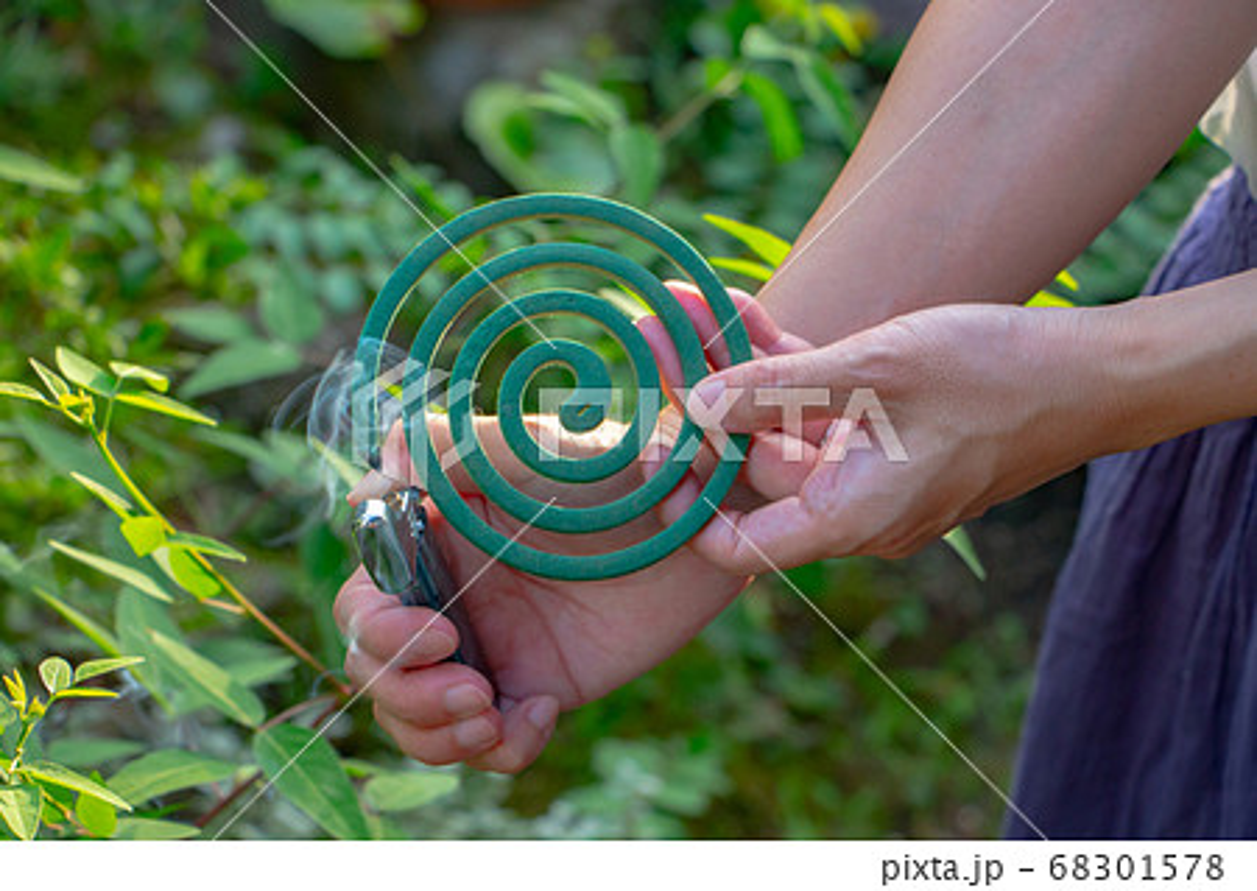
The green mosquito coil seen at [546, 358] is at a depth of 59.8 centimetres.
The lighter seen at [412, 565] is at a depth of 58.2 centimetres.
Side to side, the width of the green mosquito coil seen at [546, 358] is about 12.0 centimetres.
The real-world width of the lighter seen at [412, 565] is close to 2.1 centimetres.
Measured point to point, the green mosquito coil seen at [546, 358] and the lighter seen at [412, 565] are 7.5 centimetres apart.
